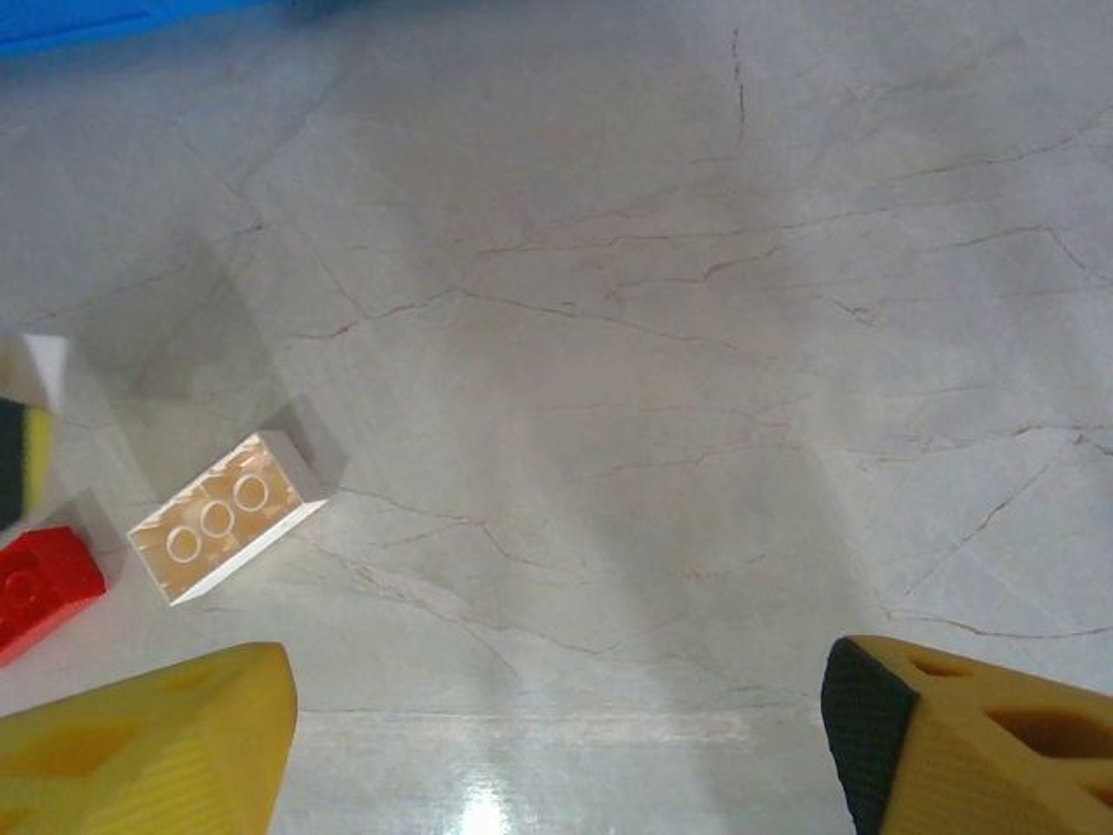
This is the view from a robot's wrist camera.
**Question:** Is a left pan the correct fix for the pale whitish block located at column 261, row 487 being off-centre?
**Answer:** yes

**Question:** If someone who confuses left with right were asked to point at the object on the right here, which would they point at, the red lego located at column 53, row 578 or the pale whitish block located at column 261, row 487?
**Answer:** the red lego

